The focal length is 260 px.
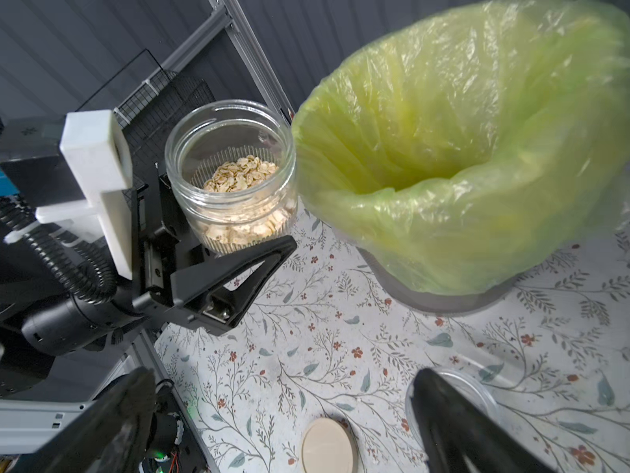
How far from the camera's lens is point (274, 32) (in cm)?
63.2

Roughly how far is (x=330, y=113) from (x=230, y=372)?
0.47 metres

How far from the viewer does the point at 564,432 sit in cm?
31.7

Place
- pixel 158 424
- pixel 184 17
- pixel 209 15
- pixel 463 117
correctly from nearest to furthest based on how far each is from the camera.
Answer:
pixel 463 117
pixel 158 424
pixel 184 17
pixel 209 15

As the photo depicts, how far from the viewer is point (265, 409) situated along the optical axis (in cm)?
44.8

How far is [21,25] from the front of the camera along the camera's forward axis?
39.4 cm

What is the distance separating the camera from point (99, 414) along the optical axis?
64 mm

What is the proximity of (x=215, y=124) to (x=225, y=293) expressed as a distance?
10.5cm

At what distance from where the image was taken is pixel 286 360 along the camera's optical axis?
48.0cm

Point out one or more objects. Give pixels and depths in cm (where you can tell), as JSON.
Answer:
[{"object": "bin", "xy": [431, 288], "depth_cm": 25.4}, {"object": "oatmeal", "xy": [242, 172], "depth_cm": 16.8}, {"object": "clear jar", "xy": [188, 205]}]

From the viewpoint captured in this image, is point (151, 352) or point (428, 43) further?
point (151, 352)

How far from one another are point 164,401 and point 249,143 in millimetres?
588

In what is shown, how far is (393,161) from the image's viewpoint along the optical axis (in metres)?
0.40

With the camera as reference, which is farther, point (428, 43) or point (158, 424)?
point (158, 424)

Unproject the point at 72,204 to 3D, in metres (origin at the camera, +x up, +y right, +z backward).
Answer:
(0.013, -0.109, -0.107)

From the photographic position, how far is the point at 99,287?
144mm

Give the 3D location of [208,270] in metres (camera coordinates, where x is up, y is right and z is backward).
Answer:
(-0.019, -0.064, -0.151)

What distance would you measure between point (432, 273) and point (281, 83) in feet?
2.35
